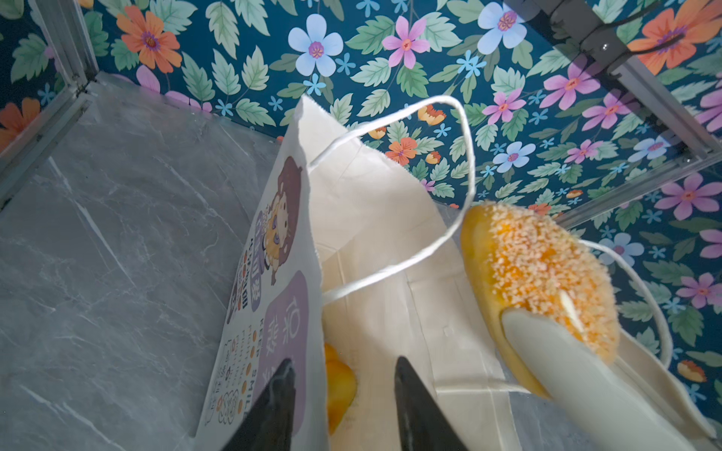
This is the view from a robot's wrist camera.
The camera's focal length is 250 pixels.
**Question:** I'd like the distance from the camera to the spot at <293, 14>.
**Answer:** approx. 37.9 cm

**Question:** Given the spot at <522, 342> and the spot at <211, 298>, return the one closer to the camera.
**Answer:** the spot at <522, 342>

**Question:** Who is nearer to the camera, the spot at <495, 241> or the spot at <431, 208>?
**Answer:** the spot at <495, 241>

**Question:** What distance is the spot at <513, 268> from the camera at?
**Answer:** approx. 11.2 cm

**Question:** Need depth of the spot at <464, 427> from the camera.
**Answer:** approx. 17.4 cm

